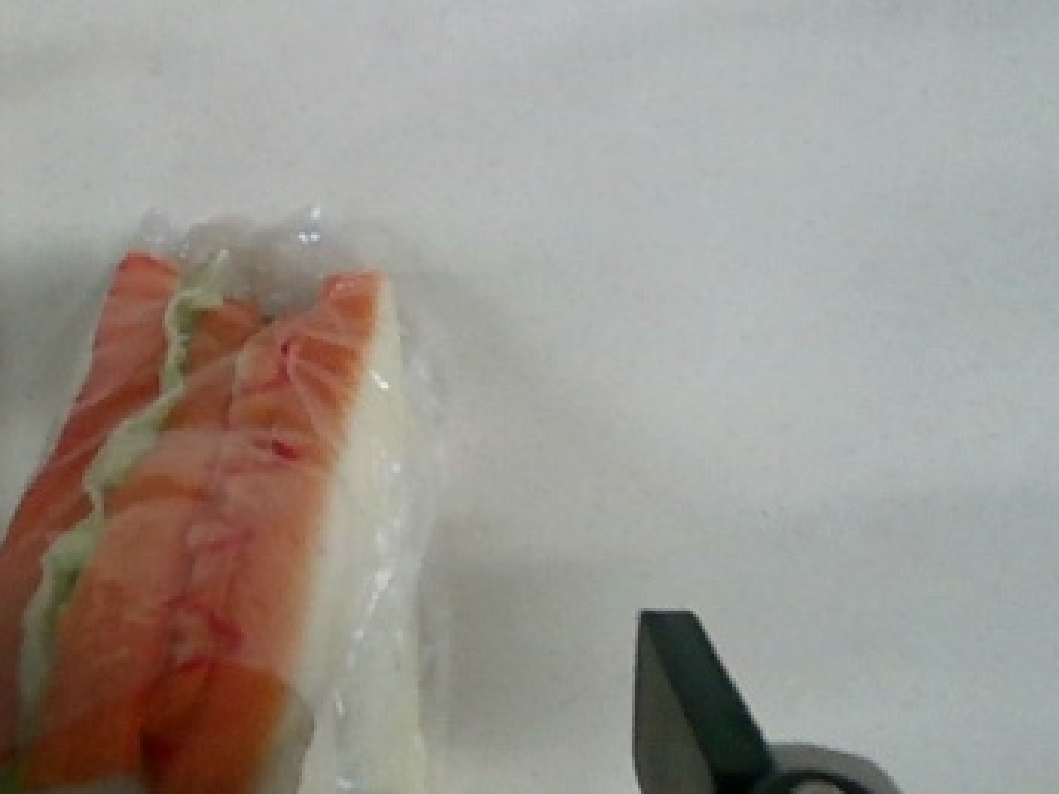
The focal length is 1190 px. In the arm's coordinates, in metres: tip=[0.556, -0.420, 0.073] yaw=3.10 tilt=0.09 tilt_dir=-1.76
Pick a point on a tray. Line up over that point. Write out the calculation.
Tray: at (874, 117)
Spot straight below the gripper: (308, 633)
Error right in the picture: about 0.105 m
Error up in the picture: about 0.073 m
Picture right, in the arm's axes = (cos(yaw), sin(yaw)) = (cos(3.10), sin(3.10)) = (-0.999, 0.042)
Picture up, in the arm's axes = (-sin(yaw), cos(yaw)) = (-0.042, -0.999)
Move = error right * picture right + error up * picture up = 0.105 * (-0.999, 0.042) + 0.073 * (-0.042, -0.999) = (-0.108, -0.069) m
Goal = tip + move = (0.556, -0.420) + (-0.108, -0.069) = (0.448, -0.489) m
Length of the move = sqrt((-0.108)^2 + (-0.069)^2) = 0.128 m
Lined up already (within 0.02 m)? 0.128 >= 0.02, so no
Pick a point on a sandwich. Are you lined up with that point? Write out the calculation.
Sandwich: at (215, 578)
Spot straight below the gripper: (308, 633)
Error right in the picture: about -0.011 m
Error up in the picture: about 0.012 m
Picture right, in the arm's axes = (cos(yaw), sin(yaw)) = (cos(3.10), sin(3.10)) = (-0.999, 0.042)
Picture up, in the arm's axes = (-sin(yaw), cos(yaw)) = (-0.042, -0.999)
Move = error right * picture right + error up * picture up = -0.011 * (-0.999, 0.042) + 0.012 * (-0.042, -0.999) = (0.010, -0.012) m
Goal = tip + move = (0.556, -0.420) + (0.010, -0.012) = (0.566, -0.432) m
Length of the move = sqrt(0.010^2 + (-0.012)^2) = 0.016 m
Lined up (within 0.02 m)? 0.016 < 0.02, so yes
